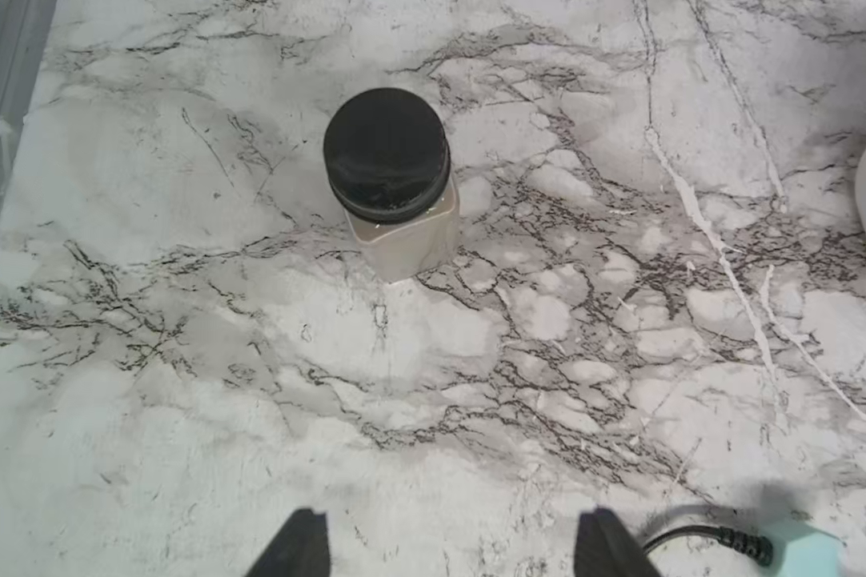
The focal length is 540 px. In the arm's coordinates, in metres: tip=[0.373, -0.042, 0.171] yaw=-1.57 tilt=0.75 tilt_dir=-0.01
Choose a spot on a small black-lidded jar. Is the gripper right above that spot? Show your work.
Small black-lidded jar: at (394, 182)
Spot straight below the gripper: (439, 448)
Gap right in the picture ≈ -0.015 m
Gap up in the picture ≈ 0.085 m
Picture right, in the arm's axes = (cos(yaw), sin(yaw)) = (cos(-1.57), sin(-1.57)) = (0.001, -1.000)
Picture up, in the arm's axes = (-sin(yaw), cos(yaw)) = (1.000, 0.001)
Move = gap right * picture right + gap up * picture up = -0.015 * (0.001, -1.000) + 0.085 * (1.000, 0.001) = (0.085, 0.015) m
New position = tip + move = (0.373, -0.042) + (0.085, 0.015) = (0.458, -0.027) m
Distance to move = sqrt(0.085^2 + 0.015^2) = 0.086 m
Lined up (within 0.02 m)? 0.086 >= 0.02, so no
